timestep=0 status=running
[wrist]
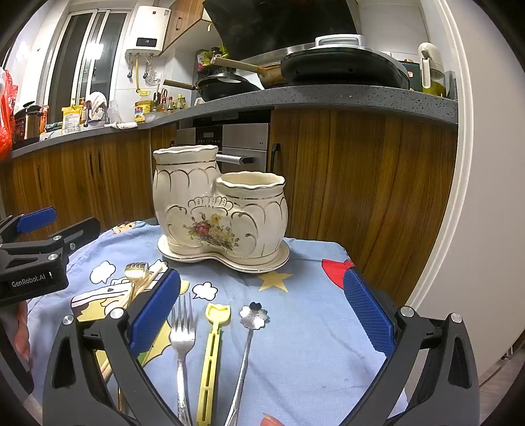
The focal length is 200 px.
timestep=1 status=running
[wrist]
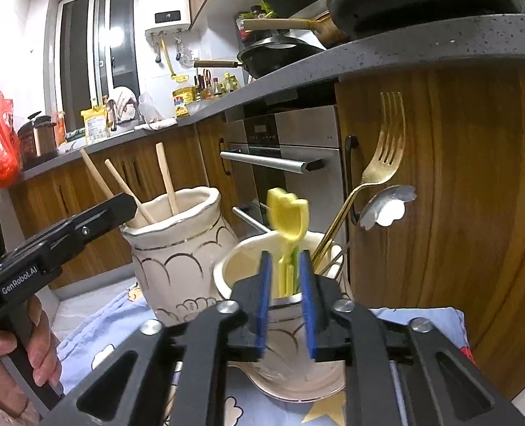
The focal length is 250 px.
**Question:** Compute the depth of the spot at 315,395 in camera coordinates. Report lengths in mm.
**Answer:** Approx. 143 millimetres

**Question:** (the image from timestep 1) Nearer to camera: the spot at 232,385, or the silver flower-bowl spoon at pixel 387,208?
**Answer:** The silver flower-bowl spoon at pixel 387,208

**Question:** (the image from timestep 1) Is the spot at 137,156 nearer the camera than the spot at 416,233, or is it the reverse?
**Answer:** The spot at 416,233

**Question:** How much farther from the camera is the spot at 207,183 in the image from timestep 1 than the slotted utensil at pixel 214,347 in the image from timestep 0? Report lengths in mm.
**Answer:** 1248 millimetres

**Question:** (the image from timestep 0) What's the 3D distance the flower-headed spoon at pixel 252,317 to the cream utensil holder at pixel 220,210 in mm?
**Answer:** Approx. 118 millimetres

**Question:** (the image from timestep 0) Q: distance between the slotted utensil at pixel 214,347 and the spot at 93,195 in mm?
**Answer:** Approx. 1354 millimetres

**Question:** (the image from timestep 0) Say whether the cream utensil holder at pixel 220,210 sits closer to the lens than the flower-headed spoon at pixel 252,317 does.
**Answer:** No

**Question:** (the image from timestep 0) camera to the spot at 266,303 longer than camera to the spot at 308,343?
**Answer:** Yes

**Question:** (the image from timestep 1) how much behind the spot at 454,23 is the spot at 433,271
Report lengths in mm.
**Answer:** Approx. 165 millimetres

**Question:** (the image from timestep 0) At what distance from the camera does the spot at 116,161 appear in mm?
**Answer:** Approx. 1039 millimetres

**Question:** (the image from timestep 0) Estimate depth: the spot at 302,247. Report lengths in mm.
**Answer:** Approx. 315 millimetres

